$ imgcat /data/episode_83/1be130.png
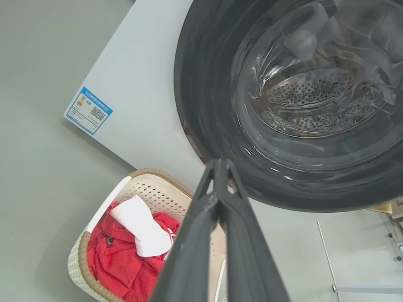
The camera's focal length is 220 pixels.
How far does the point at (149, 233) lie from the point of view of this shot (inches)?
17.2 in

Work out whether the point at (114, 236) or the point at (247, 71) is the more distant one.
the point at (114, 236)

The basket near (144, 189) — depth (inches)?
19.8 in

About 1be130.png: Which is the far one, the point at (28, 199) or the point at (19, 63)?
the point at (19, 63)

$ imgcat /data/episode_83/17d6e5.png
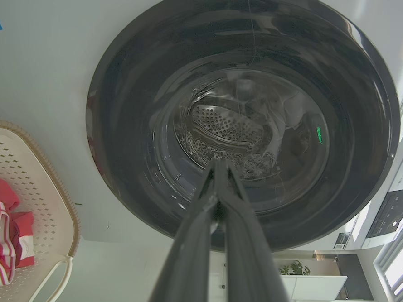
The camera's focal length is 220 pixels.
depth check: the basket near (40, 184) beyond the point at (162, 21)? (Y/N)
Y

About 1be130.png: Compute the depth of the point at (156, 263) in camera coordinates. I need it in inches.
16.6 in

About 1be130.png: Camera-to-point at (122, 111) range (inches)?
18.5 in

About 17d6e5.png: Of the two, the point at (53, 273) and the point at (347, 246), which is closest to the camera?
the point at (53, 273)

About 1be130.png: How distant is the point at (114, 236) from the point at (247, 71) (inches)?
15.6 in

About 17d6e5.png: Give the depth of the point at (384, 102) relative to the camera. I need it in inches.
10.7 in

